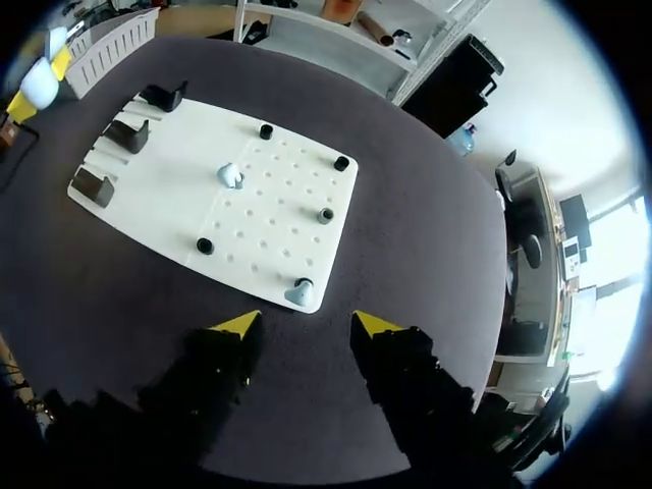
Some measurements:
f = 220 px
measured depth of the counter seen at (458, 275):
9.5 in
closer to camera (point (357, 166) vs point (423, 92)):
Point (357, 166)
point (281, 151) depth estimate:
7.7 in
